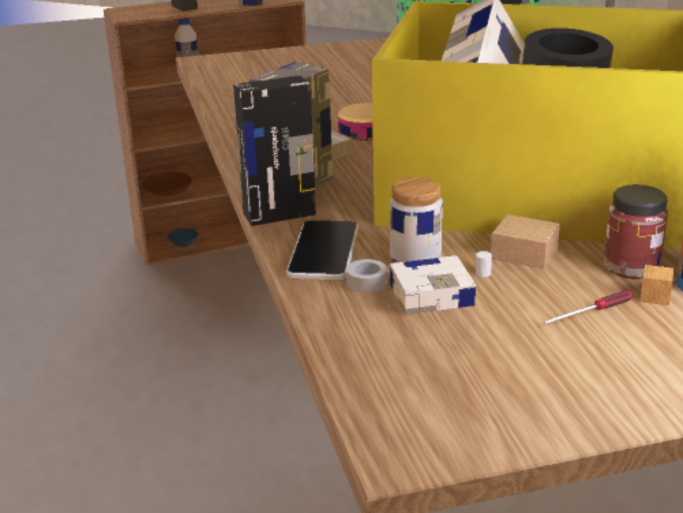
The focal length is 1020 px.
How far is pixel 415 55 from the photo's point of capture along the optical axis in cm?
148.0

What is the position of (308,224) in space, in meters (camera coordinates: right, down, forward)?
(-0.042, -0.041, 1.316)

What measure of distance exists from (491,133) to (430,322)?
270 millimetres

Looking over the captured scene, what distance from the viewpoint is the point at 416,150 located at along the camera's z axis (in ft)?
4.157

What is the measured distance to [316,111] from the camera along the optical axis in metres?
1.400

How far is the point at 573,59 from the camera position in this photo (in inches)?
49.97

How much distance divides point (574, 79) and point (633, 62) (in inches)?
12.10

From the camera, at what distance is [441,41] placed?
58.85 inches

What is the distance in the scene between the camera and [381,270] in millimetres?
1175

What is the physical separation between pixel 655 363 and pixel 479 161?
13.99 inches

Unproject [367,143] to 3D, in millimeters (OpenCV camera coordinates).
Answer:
(41, -176, 1590)

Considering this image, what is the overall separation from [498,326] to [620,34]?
1.837ft

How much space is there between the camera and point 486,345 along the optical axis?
1061 mm

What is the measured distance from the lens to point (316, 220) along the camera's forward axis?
1327mm

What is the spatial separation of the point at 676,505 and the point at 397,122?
3.716 feet

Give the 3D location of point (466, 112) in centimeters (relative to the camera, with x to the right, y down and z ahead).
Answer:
(15.2, -17.4, 122.9)

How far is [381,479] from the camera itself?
87.6 cm
